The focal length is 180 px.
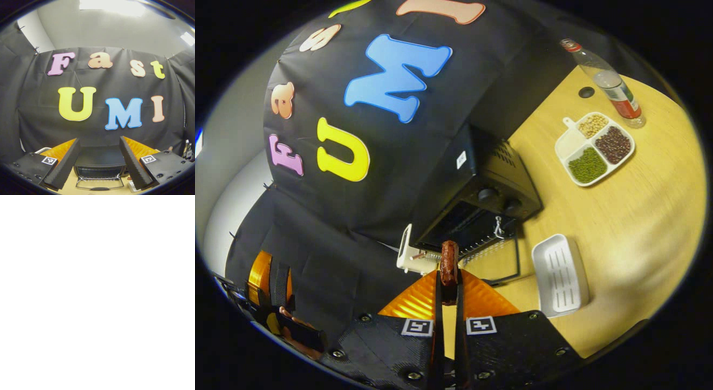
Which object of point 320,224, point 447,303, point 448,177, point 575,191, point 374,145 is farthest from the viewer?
point 320,224

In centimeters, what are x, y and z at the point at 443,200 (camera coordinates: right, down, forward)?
(-2.1, 1.2, 34.8)

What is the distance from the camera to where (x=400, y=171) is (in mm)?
644

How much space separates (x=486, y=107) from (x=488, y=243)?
42.7 centimetres

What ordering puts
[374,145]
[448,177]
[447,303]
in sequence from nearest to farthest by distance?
[447,303], [448,177], [374,145]

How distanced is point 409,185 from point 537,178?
49.4 centimetres

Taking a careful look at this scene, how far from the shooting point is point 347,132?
1.700 feet

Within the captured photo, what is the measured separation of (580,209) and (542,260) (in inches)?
4.89

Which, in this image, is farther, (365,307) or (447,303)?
(365,307)

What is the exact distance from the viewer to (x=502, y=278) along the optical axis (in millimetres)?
316

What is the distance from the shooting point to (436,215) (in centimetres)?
36.3

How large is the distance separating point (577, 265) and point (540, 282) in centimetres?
6.9

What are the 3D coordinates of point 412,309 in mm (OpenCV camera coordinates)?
(-22, 72, 74)

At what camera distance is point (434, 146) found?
0.56 metres

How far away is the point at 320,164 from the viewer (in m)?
0.63

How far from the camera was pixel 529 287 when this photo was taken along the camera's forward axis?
0.28 meters

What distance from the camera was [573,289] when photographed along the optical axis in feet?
0.59

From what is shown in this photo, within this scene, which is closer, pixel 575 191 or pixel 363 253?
pixel 575 191

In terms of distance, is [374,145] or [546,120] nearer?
[546,120]

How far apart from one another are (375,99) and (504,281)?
662 millimetres

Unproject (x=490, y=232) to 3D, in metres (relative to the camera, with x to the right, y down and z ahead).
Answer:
(0.087, 0.103, 0.401)

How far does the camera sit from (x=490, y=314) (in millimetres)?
70

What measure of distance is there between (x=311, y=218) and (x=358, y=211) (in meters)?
0.38
